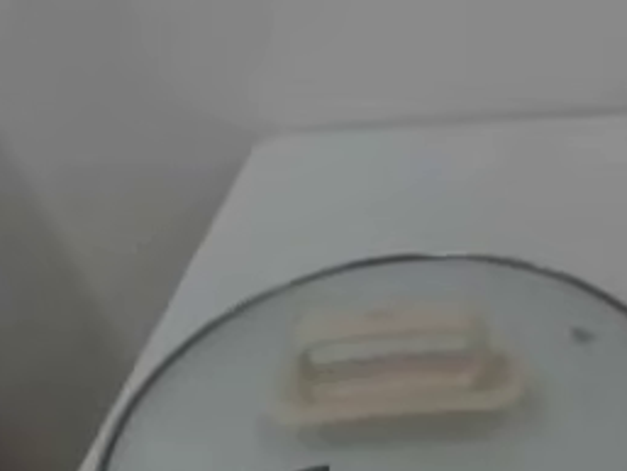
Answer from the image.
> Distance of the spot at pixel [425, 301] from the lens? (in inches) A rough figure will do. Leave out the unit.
18
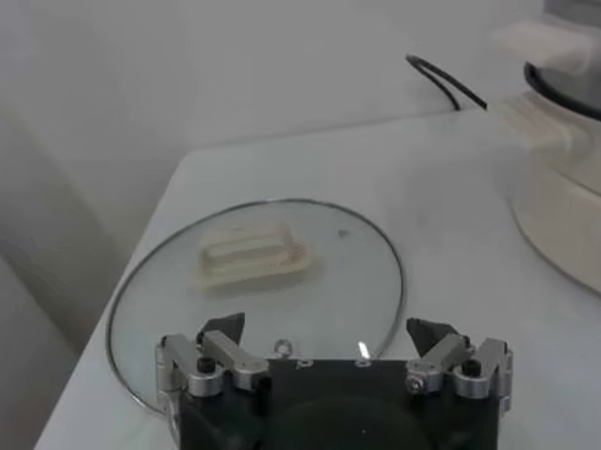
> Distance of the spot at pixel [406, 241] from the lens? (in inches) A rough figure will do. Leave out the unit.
16
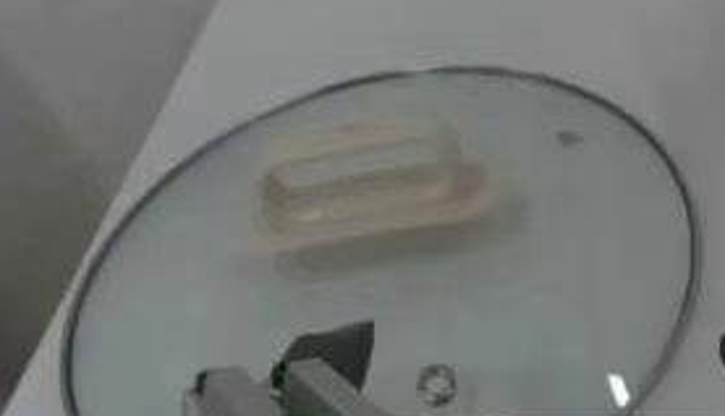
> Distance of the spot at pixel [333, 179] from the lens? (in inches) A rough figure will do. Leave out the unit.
15
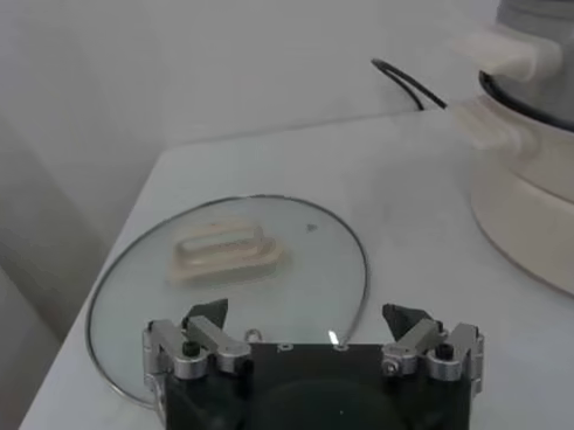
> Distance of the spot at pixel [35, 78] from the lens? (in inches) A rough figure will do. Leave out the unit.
23
